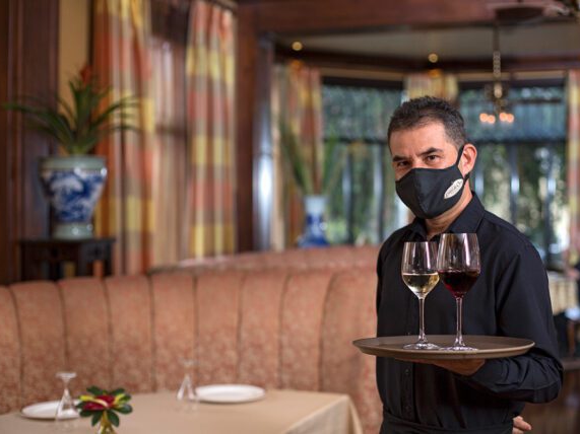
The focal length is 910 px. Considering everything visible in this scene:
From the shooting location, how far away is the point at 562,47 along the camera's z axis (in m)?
11.2

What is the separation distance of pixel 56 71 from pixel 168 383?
6.07ft

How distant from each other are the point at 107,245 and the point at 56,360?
3.72ft

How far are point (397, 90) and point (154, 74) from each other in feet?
19.3

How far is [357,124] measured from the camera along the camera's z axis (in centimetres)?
1204

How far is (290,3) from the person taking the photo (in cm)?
810

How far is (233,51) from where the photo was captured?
325 inches

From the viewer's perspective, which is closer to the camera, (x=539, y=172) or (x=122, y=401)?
(x=122, y=401)

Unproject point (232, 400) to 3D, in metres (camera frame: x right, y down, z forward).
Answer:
(-0.19, 0.61, 3.03)

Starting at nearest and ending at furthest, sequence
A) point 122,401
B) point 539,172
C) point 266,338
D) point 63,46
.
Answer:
point 122,401 → point 266,338 → point 63,46 → point 539,172

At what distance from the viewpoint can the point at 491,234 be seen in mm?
1947

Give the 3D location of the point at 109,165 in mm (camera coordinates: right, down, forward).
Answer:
(-1141, -324, 5762)

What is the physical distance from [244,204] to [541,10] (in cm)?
310

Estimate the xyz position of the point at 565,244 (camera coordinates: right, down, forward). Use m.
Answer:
(3.64, 0.37, 12.03)

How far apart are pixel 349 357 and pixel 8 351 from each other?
1.41m

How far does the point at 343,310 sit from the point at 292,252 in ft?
9.82

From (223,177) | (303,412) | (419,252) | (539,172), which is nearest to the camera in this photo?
(419,252)

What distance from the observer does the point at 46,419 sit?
278 cm

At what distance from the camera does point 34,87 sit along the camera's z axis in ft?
15.4

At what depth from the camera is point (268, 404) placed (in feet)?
10.2

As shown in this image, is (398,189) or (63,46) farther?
(63,46)

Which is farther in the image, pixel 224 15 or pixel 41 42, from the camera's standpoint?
pixel 224 15

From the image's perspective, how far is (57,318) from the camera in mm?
3834
